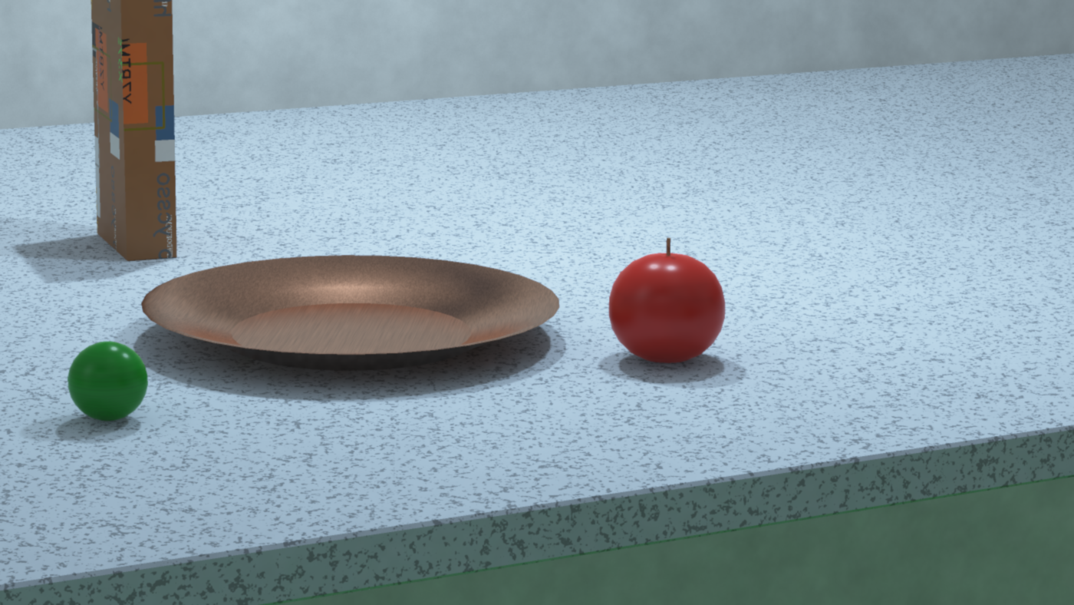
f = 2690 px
Roughly how far is the ball at pixel (107, 381) from the plate at pixel (350, 309) in the actual scene (m)?
Answer:
0.28
Please tell me the depth of the ball at pixel (107, 381) as seen from the camera. I need it in m.
Answer:
1.43
Pixel (153, 228) and pixel (723, 393): which is further from the camera?
Answer:
pixel (153, 228)
How far away from the viewer does the plate at pixel (350, 309) sit (m)?
Answer:
1.68
Is pixel (353, 293) nearer to the camera than pixel (432, 441), or the other way round?
Answer:
pixel (432, 441)
Report the depth value at pixel (495, 15). I need it in m.
Answer:
2.50
Find the real distance, not the image one, between pixel (404, 300) and pixel (495, 15). I need it in m.
Answer:
0.85
distance pixel (353, 293) and pixel (559, 162)
I need it in m.
Answer:
0.52
